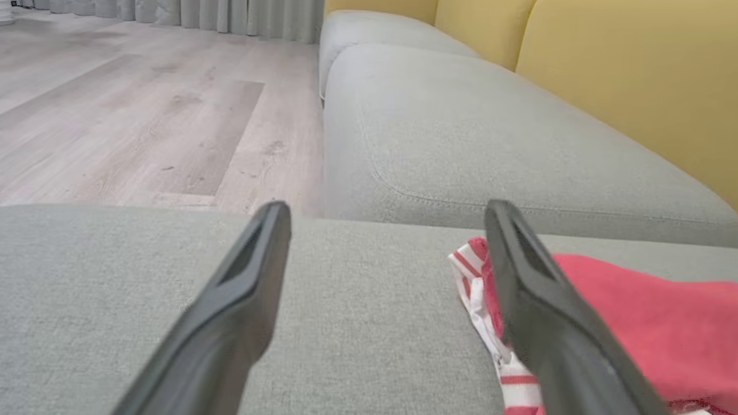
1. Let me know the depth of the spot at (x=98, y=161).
About 129.5 cm.
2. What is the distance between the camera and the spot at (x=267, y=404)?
About 23.0 cm.
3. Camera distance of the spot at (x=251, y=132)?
About 165.5 cm.
